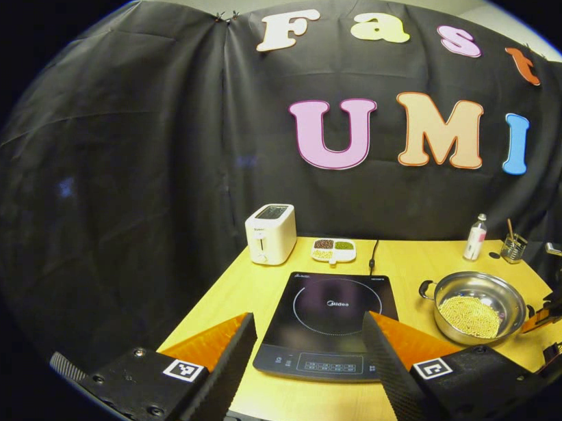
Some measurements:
Q1. Need depth of the black induction cooktop at pixel [326, 318] from the camera.
A1. 38.9 centimetres or so.

Q2. How far is the white toaster at pixel [270, 233] away from the black induction cooktop at pixel [326, 318]?
A2. My estimate is 32.9 centimetres.

Q3. Distance from camera to the small divided dish at pixel [333, 249]: does it exceed 56 centimetres? (yes/no)
A3. yes

Q4. What's the length of the vector from the small divided dish at pixel [333, 249] to the pot at pixel [475, 308]?
A4. Around 51.5 centimetres.

Q5. what depth is the white toaster at pixel [270, 233] at
A5. I'd say 64.1 centimetres.

Q6. Compare pixel [302, 105] with the pot at pixel [475, 308]: which one is closer to the camera?
A6. Going with the pot at pixel [475, 308].

